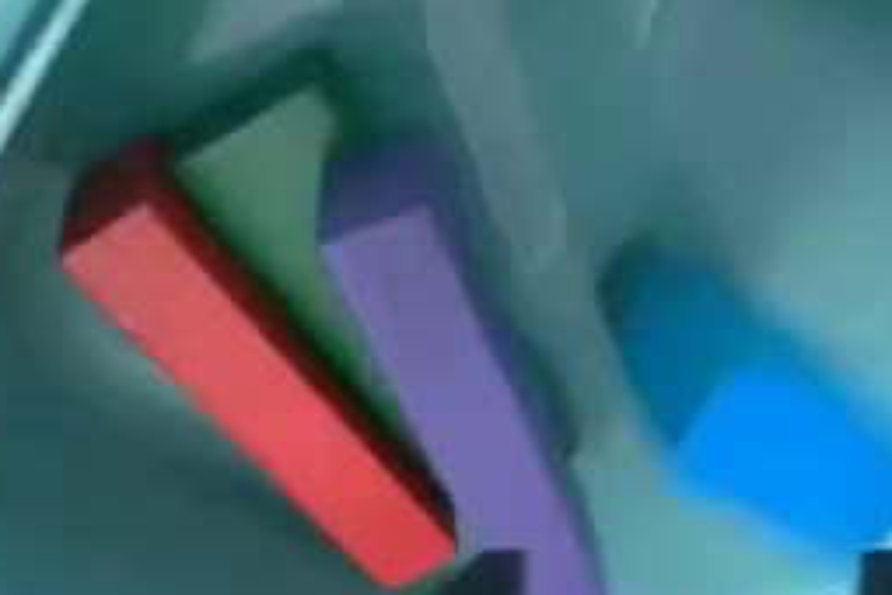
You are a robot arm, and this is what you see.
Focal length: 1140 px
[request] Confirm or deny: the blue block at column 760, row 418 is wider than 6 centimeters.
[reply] no
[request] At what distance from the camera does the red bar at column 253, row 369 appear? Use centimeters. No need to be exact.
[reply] 16 centimeters
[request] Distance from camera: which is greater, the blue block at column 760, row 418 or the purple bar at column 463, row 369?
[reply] the blue block
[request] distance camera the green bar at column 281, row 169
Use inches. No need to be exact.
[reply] 6 inches
